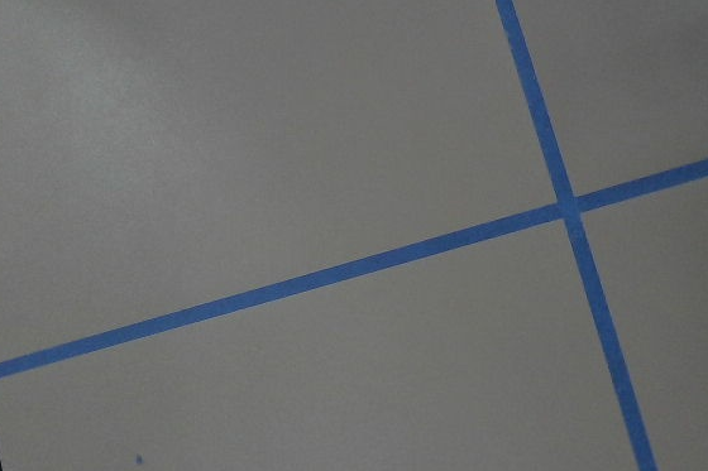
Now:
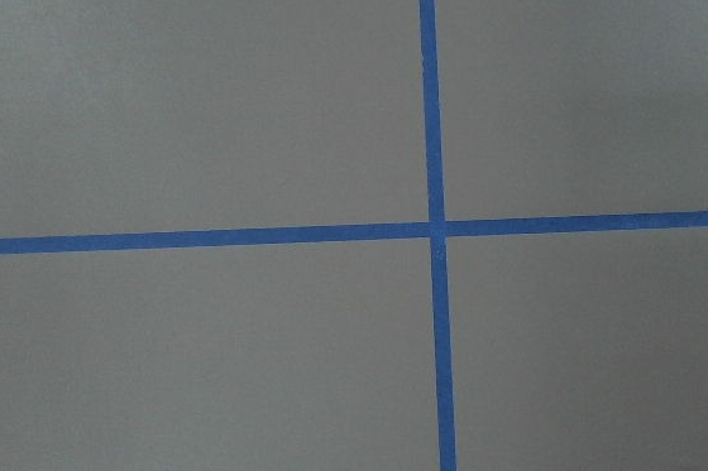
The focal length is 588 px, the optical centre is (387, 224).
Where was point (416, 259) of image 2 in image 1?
[555, 244]
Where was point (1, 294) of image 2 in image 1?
[154, 375]
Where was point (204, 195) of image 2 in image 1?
[322, 231]
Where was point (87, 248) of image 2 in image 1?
[224, 310]
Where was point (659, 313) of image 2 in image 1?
out of view
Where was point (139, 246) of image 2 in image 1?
[273, 297]
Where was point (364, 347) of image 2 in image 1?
[523, 348]
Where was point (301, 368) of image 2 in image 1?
[463, 383]
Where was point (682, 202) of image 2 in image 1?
out of view
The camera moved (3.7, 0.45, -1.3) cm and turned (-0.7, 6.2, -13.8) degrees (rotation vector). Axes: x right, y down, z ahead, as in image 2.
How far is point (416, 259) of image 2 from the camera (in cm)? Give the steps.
Match in image 1: (555, 244)
Lens distortion: small
With the camera's turn undone = (555, 244) rotated by (0.7, -6.2, 13.8) degrees = (480, 267)
Disparity in x = 480 − 416 = 64 px
Pixels from centre = 480 − 387 = 93 px
Depth = (focal length × move right − pixels from centre × move ahead) / disparity = (588 × 3.7 − 93 × (-1.3)) / 64 = (2175.6 − (-120.9)) / 64 = 2296.5 / 64 = 35.9 cm
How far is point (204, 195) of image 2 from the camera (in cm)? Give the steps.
Match in image 1: (322, 231)
Lens distortion: small
With the camera's turn undone = (322, 231) rotated by (0.7, -6.2, 13.8) degrees = (258, 200)
Disparity in x = 258 − 204 = 54 px
Pixels from centre = 258 − 387 = -129 px
Depth = (focal length × move right − pixels from centre × move ahead) / disparity = (588 × 3.7 − (-129) × (-1.3)) / 54 = (2175.6 − 167.7) / 54 = 2007.9 / 54 = 37.2 cm
